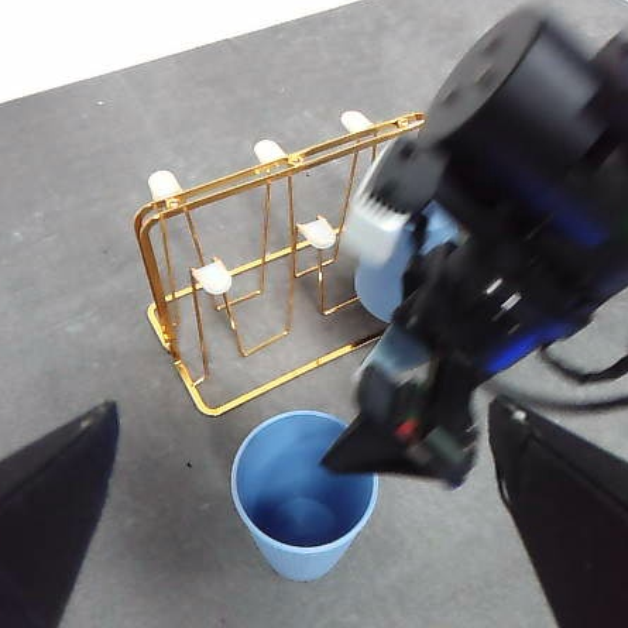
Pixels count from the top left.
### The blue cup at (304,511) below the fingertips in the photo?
Yes.

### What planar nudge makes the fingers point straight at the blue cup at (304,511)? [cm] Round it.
Right: 0 cm; down: 23 cm.

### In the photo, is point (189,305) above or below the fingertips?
Above.

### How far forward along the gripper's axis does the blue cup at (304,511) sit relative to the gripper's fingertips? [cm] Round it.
About 25 cm.

